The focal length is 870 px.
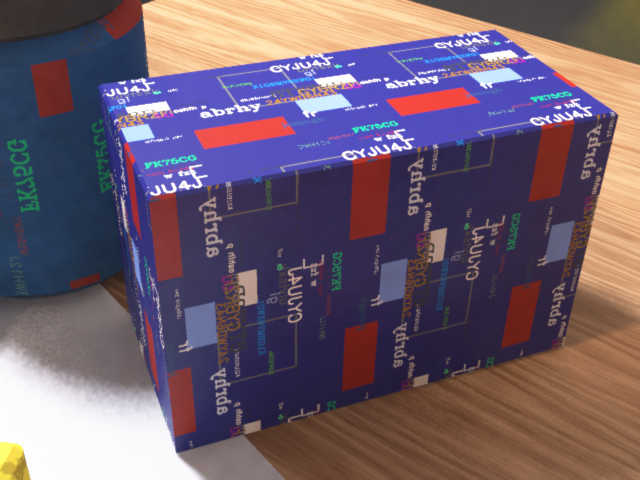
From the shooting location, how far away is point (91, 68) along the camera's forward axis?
0.817 ft

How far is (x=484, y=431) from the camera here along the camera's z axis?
24.4 cm

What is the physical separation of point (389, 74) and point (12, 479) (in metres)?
0.141

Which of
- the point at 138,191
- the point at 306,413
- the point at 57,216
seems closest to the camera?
the point at 138,191

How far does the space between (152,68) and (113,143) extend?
0.222m

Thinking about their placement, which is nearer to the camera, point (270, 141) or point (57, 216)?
point (270, 141)

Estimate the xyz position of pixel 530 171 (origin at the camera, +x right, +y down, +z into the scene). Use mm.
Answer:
(54, -18, 226)

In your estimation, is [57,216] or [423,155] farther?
[57,216]

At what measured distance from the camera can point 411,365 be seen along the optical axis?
0.250m

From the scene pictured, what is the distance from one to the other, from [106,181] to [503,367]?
135 millimetres

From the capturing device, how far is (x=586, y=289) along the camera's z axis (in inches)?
11.73

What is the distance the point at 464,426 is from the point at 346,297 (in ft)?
0.178

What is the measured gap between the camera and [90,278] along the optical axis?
0.930ft

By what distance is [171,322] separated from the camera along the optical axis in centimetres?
20.8

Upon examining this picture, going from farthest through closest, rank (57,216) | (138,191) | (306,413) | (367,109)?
(57,216) > (306,413) > (367,109) > (138,191)

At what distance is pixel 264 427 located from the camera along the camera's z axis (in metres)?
0.241

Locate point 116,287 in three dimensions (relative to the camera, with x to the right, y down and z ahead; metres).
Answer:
(-0.068, 0.016, 0.293)

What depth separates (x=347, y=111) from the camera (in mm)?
223

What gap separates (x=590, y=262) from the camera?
31.1 cm

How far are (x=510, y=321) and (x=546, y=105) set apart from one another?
65 mm

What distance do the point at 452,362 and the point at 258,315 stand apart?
69 millimetres

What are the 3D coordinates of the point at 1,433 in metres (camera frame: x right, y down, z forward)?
(-0.087, 0.053, 0.239)
